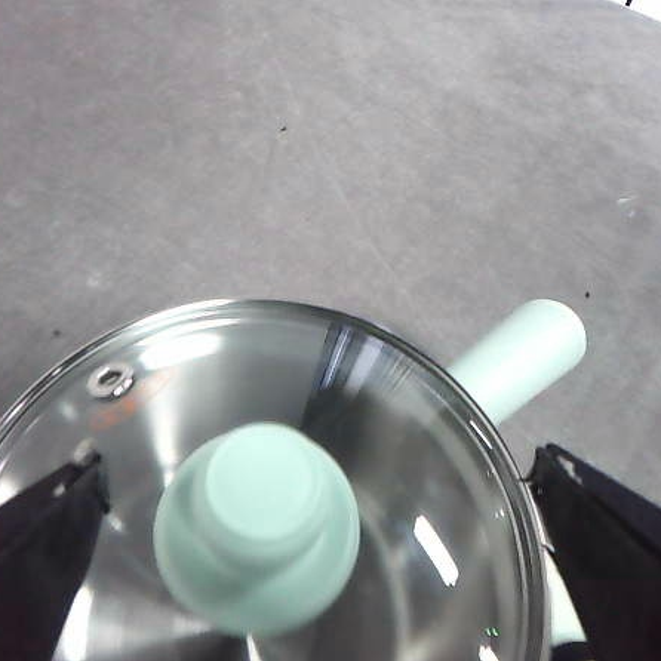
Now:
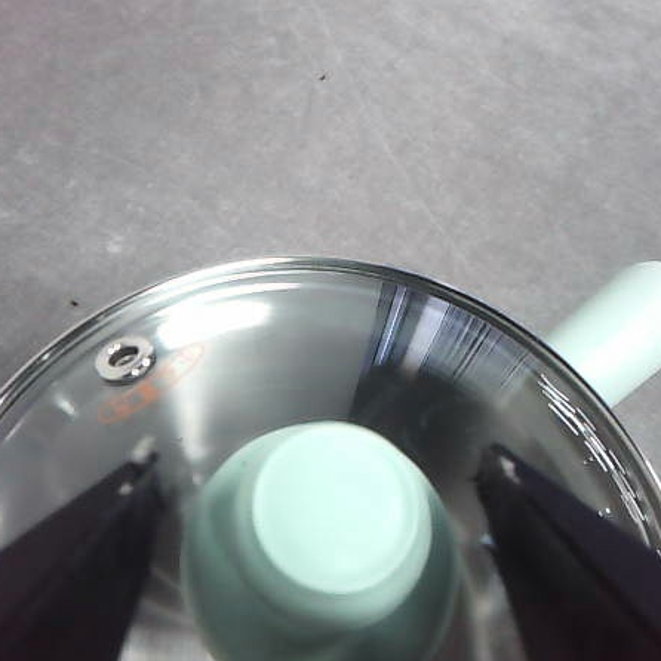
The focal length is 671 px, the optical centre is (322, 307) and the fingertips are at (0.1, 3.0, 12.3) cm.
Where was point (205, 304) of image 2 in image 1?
[175, 337]
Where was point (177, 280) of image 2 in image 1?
[152, 317]
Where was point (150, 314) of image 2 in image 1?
[130, 345]
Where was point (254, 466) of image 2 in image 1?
[207, 455]
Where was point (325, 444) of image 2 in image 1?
[259, 436]
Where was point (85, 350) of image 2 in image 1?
[79, 373]
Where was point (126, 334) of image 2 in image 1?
[112, 360]
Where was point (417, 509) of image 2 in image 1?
[321, 481]
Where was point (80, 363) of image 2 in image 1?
[76, 383]
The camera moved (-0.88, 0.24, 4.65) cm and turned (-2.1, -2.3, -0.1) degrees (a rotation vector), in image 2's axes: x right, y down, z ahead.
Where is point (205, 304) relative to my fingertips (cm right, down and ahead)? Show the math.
In image 1: (175, 337)
Lens distortion: small
Corrected for the turn = (175, 337) rotated by (2.1, 2.3, 0.1) degrees = (203, 312)
Shift in y = 312 - 304 = 8 px, too small to triangulate
Depth by eye ~ 17.1 cm
Right of the camera = (x - centre x) * depth / focal length = (205 - 322) * 17.1 / 671 = -3.0 cm
Down from the camera = (y - centre y) * depth / focal length = (304 - 307) * 17.1 / 671 = -0.1 cm
From the fingertips = (right, down, depth) - fingertips = (-3.0, -0.1, 17.1) - (0.1, 3.0, 12.3) = (-3.1, -3.1, 4.8) cm
Between the fingers? no
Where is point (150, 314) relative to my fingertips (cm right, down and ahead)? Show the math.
In image 1: (130, 345)
Lens distortion: small
Corrected for the turn = (130, 345) rotated by (2.1, 2.3, 0.1) degrees = (159, 320)
Shift in x = 159 - 150 = 9 px, too small to triangulate
Depth by eye ~ 16.7 cm
Right of the camera = (x - centre x) * depth / focal length = (150 - 322) * 16.7 / 671 = -4.3 cm
Down from the camera = (y - centre y) * depth / focal length = (314 - 307) * 16.7 / 671 = 0.2 cm
From the fingertips = (right, down, depth) - fingertips = (-4.3, 0.2, 16.7) - (0.1, 3.0, 12.3) = (-4.4, -2.8, 4.4) cm
Between the fingers? no
